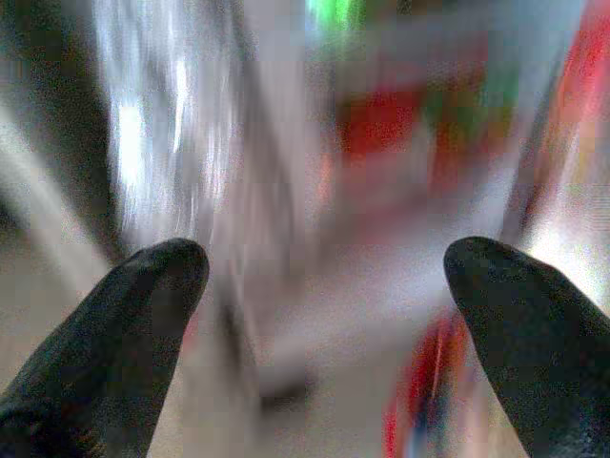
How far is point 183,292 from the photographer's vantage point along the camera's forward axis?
89 mm

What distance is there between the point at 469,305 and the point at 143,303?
72mm

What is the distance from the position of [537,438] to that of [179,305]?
7.4 cm

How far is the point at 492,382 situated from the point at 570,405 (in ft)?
0.08

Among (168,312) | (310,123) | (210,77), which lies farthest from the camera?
(310,123)

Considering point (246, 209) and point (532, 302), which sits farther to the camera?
point (246, 209)

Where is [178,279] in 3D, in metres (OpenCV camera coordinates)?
(-0.028, 0.012, 0.086)

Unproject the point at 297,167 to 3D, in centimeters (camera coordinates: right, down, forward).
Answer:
(-0.7, -4.9, 33.1)

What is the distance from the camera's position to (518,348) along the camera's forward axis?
73mm

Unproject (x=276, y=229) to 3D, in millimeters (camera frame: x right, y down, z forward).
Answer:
(-24, 4, 322)

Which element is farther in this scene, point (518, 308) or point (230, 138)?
point (230, 138)

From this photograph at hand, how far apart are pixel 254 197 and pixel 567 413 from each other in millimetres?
250

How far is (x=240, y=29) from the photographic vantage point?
248 millimetres

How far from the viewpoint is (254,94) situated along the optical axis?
0.27m

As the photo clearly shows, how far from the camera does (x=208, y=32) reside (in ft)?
0.77

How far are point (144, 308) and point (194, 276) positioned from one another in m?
0.03

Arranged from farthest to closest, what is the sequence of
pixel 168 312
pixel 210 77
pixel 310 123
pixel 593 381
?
pixel 310 123
pixel 210 77
pixel 168 312
pixel 593 381

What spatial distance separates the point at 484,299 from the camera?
8.5 centimetres

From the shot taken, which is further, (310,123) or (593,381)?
(310,123)

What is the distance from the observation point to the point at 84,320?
0.06 meters

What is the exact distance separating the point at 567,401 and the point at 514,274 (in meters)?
0.02

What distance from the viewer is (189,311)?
94mm

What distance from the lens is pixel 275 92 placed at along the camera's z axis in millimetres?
292
